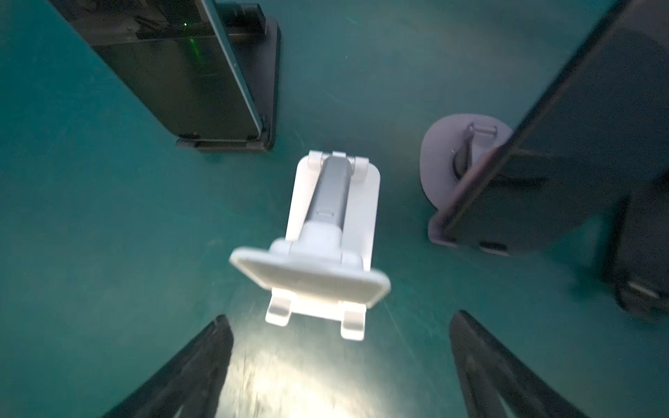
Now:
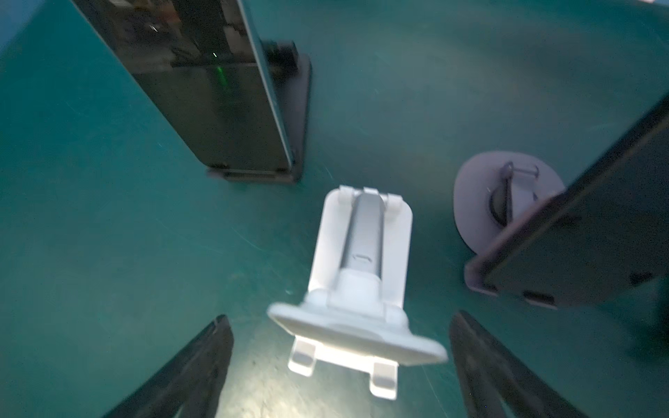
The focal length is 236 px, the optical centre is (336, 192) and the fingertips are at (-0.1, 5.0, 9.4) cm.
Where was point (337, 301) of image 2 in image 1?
[299, 248]
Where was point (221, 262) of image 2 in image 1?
[199, 230]
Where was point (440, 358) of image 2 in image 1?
[384, 288]
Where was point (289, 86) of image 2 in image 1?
[257, 52]
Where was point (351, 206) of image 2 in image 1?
[319, 169]
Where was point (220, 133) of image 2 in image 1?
[189, 102]
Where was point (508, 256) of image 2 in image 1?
[462, 208]
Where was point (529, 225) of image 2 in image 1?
[478, 177]
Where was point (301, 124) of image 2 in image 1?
[271, 91]
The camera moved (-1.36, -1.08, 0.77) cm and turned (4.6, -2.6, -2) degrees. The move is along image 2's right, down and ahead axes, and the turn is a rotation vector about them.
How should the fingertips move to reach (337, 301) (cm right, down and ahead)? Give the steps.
Match in image 1: (299, 248)
Lens distortion: small, but non-square pixels can throw off triangulation
Depth by eye ≈ 9.7 cm
Right of the camera ≈ 0.0 cm
Down from the camera ≈ 4.2 cm
Offset = (right, down, depth) - fingertips = (0.0, 4.2, 9.7) - (-0.1, 5.0, 9.4) = (0.1, -0.8, 0.3) cm
Between the fingers? maybe
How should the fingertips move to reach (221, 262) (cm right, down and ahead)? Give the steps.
Match in image 1: (199, 230)
Lens distortion: small, but non-square pixels can throw off triangulation
Depth by eye ≈ 18.7 cm
Right of the camera ≈ -9.1 cm
Down from the camera ≈ 5.2 cm
Offset = (right, down, depth) - fingertips = (-9.1, 5.2, 18.7) - (-0.1, 5.0, 9.4) = (-9.0, 0.2, 9.3) cm
Between the fingers? no
